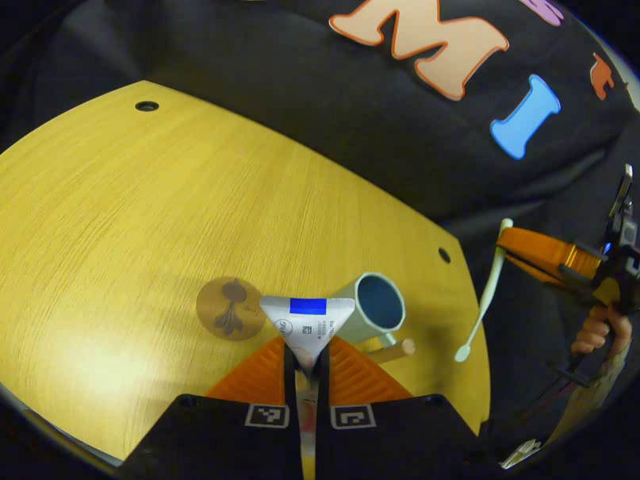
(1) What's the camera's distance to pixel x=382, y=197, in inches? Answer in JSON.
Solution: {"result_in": 25.9}
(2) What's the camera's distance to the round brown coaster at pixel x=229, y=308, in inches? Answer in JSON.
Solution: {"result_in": 10.2}
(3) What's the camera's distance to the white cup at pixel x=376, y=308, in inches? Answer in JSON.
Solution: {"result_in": 10.8}
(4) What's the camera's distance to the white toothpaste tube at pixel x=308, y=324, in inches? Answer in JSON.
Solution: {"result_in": 4.5}
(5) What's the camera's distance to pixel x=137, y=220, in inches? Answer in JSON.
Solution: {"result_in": 9.9}
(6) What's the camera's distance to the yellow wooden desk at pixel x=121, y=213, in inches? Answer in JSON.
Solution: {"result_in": 9.5}
